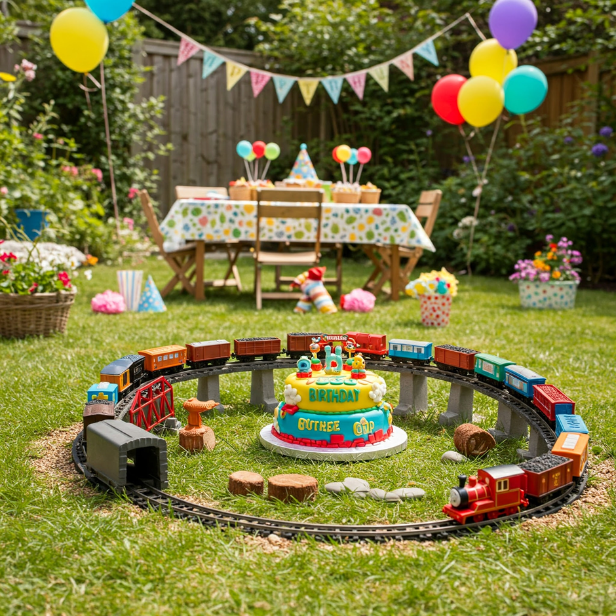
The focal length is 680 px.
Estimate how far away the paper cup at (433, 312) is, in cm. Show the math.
Edges: (435, 293), (435, 326)
Real size ≈ 26.7 cm
Apparent size = 326 - 293 = 33 px
Depth = focal length * real size / apparent size = 680 * 26.7 / 33 = 550.2 cm
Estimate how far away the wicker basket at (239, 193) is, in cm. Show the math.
Edges: (228, 193), (250, 193)
Real size ≈ 22.0 cm
Apparent size = 250 - 228 = 22 px
Depth = focal length * real size / apparent size = 680 * 22.0 / 22 = 680.0 cm
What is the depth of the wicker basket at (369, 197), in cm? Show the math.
Edges: (360, 195), (380, 195)
Real size ≈ 20.1 cm
Apparent size = 380 - 360 = 20 px
Depth = focal length * real size / apparent size = 680 * 20.1 / 20 = 683.4 cm
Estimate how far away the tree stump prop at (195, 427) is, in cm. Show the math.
Edges: (195, 397), (195, 452)
Real size ≈ 22.9 cm
Apparent size = 452 - 397 = 55 px
Depth = focal length * real size / apparent size = 680 * 22.9 / 55 = 283.1 cm
